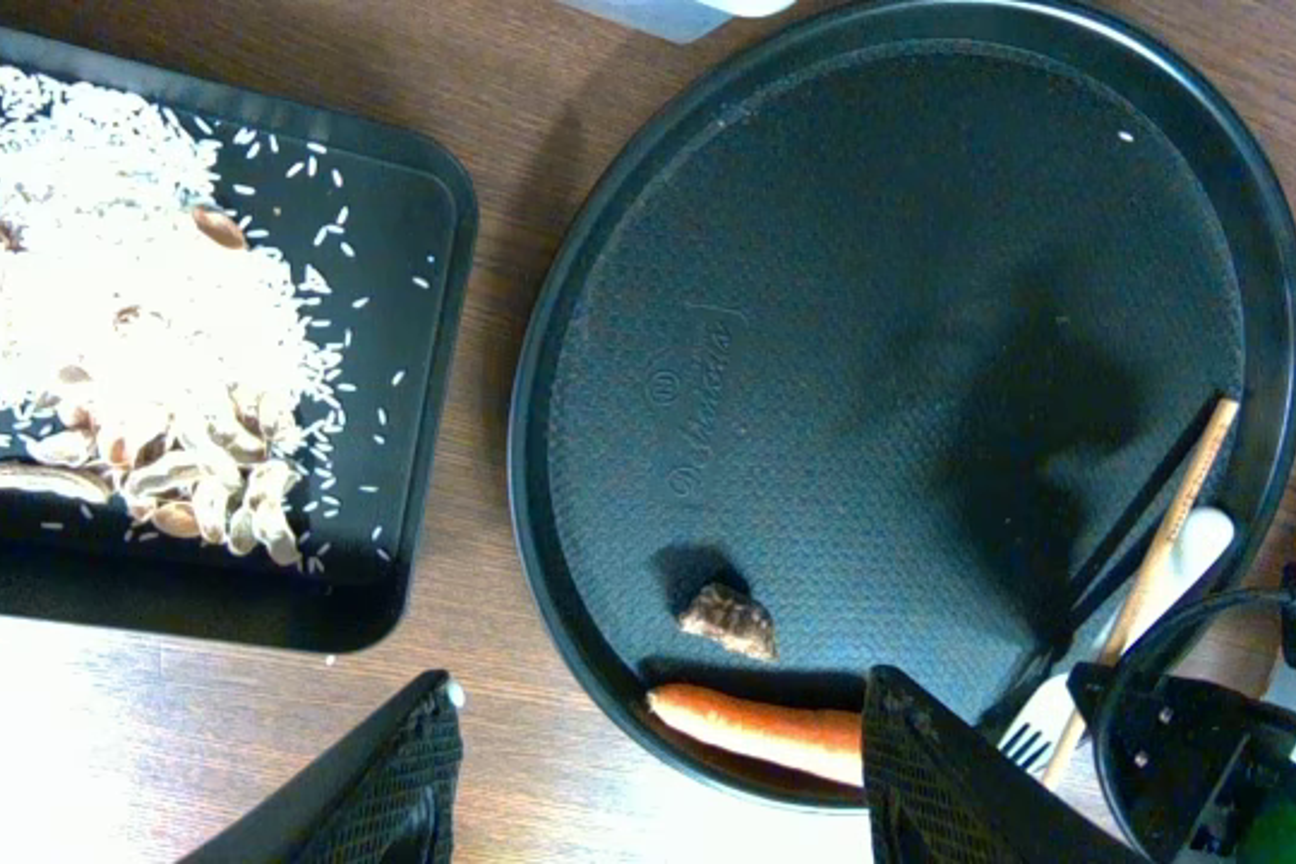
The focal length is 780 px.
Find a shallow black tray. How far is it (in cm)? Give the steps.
Position in the image: (930, 274)
Endpoints: (532, 590), (1259, 150)
Apparent span = sqrt((1259 - 532)**2 + (590 - 150)**2) = 850 px
Actual span ~ 35.2 cm
Depth = focal length * actual span / apparent span = 780 * 35.2 / 850 = 32.3 cm
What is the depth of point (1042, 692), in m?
0.388
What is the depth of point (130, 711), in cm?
31.7
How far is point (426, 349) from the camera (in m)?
0.299
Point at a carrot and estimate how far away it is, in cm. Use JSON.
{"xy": [800, 740], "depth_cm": 34.7}
